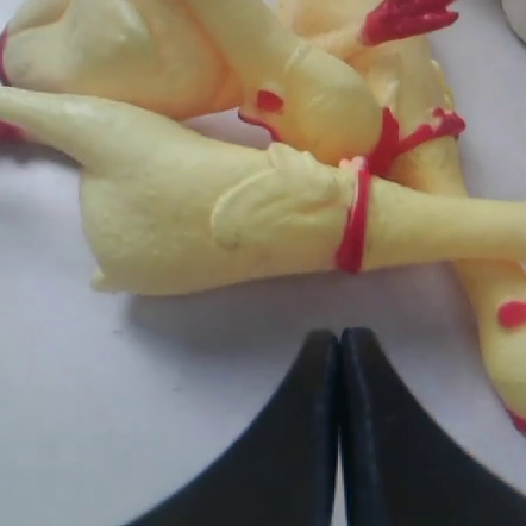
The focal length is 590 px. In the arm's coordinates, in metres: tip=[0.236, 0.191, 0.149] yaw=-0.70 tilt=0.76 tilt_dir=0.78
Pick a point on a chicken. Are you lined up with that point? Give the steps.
Chicken: pixel (189, 211)
Spot straight below the gripper: (299, 422)
Error right in the picture ≈ -0.050 m
Error up in the picture ≈ 0.073 m
Picture right, in the arm's axes = (cos(yaw), sin(yaw)) = (cos(-0.70), sin(-0.70)) = (0.765, -0.644)
Picture up, in the arm's axes = (-sin(yaw), cos(yaw)) = (0.644, 0.765)
Move = error right * picture right + error up * picture up = -0.050 * (0.765, -0.644) + 0.073 * (0.644, 0.765) = (0.009, 0.088) m
Goal = tip + move = (0.236, 0.191) + (0.009, 0.088) = (0.245, 0.279) m
Distance to move = sqrt(0.009^2 + 0.088^2) = 0.088 m
Lined up (within 0.02 m)? 0.088 >= 0.02, so no
